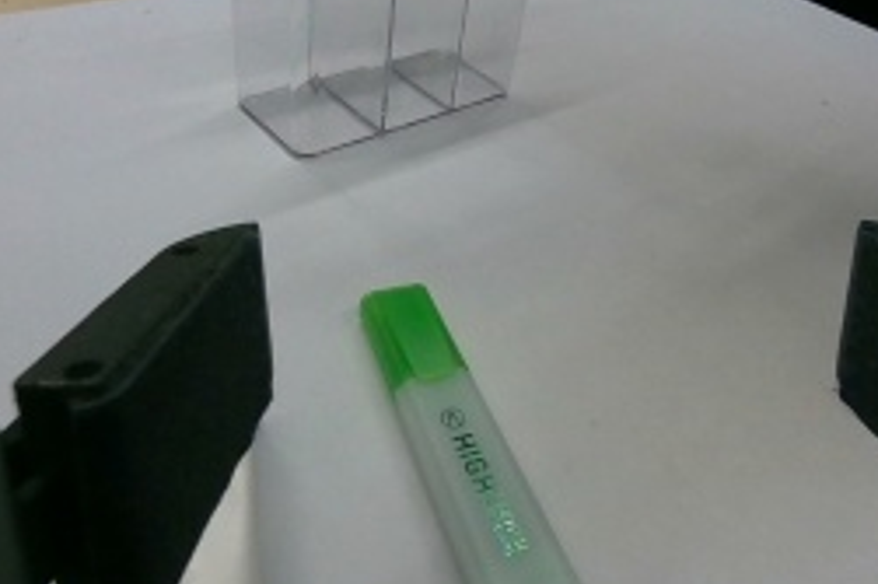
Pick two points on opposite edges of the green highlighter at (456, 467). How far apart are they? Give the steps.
Actual span ≈ 2.5 cm
Opposite edges: (425, 480), (510, 447)
Span in pixels = sqrt((510 - 425)^2 + (480 - 447)^2) = 91 px
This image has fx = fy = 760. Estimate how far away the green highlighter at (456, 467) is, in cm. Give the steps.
Depth = focal length * actual span / span in pixels = 760 * 2.5 / 91 = 20.9 cm
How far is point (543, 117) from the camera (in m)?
0.39
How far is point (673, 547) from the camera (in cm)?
20.9
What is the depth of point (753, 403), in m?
0.26
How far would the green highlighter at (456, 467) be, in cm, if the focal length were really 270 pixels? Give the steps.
Depth = focal length * actual span / span in pixels = 270 * 2.5 / 91 = 7.4 cm
